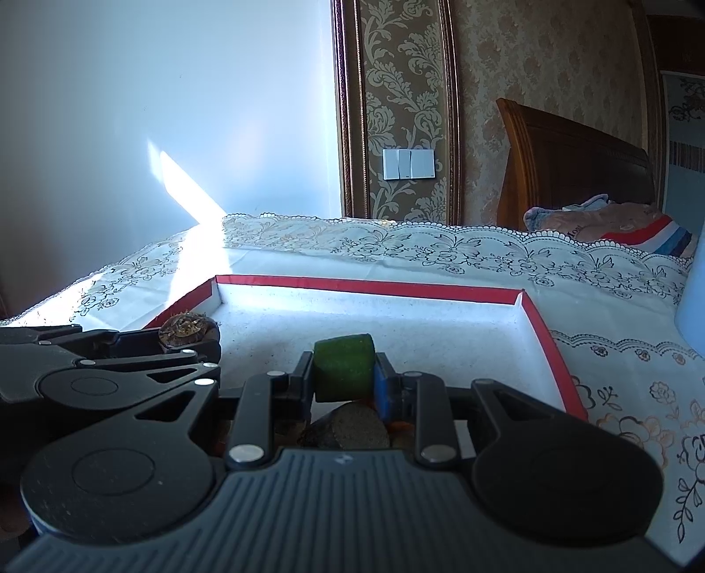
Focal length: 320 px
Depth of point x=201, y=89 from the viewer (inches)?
28.4
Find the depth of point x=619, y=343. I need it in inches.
8.9
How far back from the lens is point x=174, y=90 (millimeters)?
696
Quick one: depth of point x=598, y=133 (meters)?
1.204
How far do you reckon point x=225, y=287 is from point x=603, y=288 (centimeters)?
46.6
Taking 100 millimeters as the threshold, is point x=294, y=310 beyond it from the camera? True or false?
true
